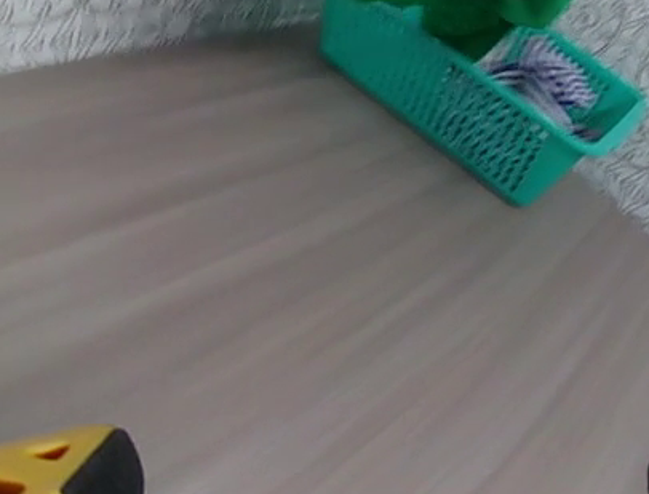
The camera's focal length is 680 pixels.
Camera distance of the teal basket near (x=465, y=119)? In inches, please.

24.9 inches.

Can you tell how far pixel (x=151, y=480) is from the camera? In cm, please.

32.6 centimetres.

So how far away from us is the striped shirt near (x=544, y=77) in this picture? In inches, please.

25.5 inches.

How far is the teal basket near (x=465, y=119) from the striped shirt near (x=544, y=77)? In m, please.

0.102 metres.

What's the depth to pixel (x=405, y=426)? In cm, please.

42.1 centimetres.

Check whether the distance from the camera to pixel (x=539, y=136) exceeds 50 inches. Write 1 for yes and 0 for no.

0

